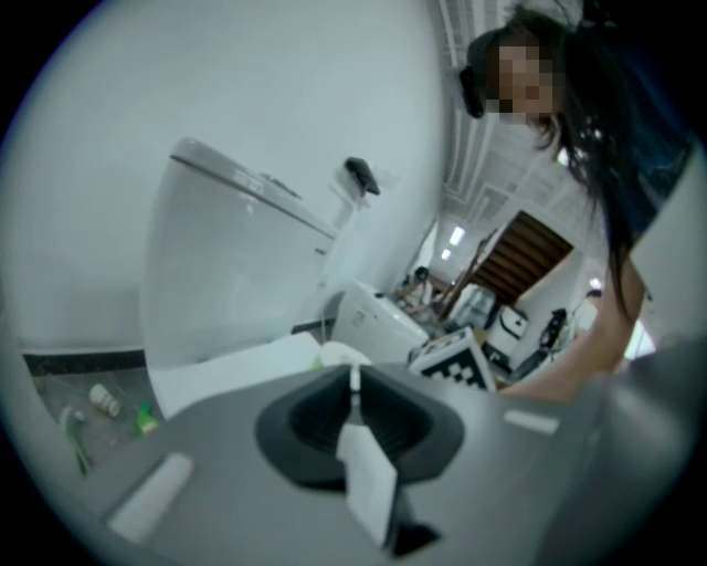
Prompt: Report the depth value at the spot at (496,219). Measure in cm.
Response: approx. 257.5 centimetres

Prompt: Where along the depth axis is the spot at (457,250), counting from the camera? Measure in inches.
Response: approx. 172.4 inches

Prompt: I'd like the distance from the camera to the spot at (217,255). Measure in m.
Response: approx. 0.188 metres

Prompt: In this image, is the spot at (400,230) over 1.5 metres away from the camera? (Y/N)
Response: Y

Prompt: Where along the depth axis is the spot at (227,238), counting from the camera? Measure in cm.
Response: approx. 18.9 centimetres

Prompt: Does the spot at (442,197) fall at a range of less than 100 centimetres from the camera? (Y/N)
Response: N

